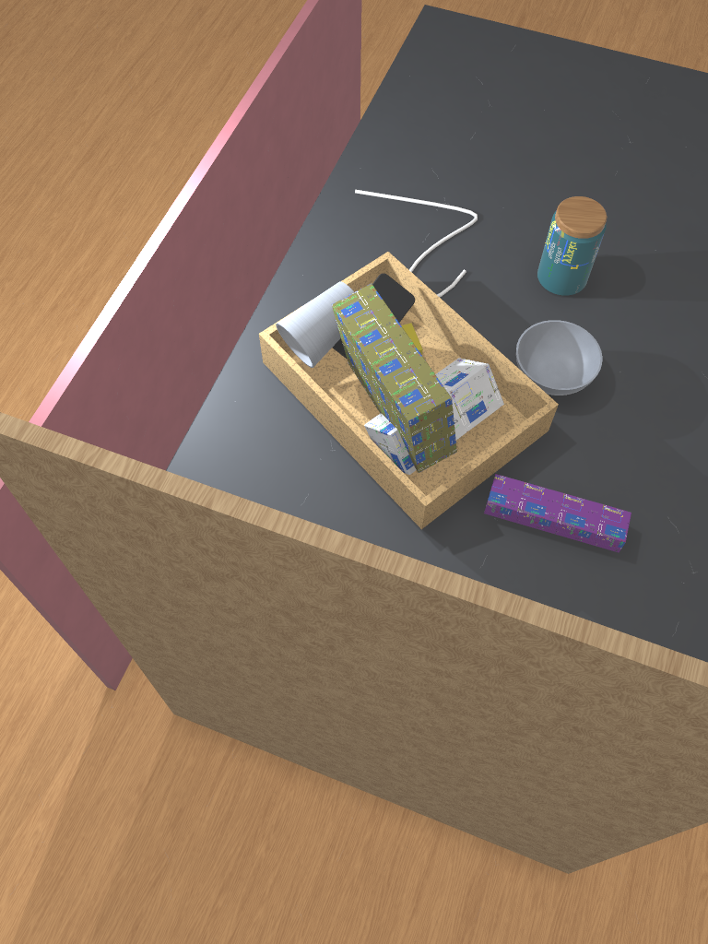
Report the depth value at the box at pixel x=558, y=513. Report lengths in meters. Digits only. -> 1.25
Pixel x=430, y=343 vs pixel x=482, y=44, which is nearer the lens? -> pixel x=430, y=343
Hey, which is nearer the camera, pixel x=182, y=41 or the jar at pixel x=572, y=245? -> jar at pixel x=572, y=245
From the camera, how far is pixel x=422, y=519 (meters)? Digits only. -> 1.25
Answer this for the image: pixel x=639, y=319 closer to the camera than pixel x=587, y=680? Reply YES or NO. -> NO
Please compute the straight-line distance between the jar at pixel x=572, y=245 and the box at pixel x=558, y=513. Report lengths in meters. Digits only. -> 0.43
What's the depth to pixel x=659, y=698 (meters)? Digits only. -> 0.76
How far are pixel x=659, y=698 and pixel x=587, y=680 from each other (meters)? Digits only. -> 0.06
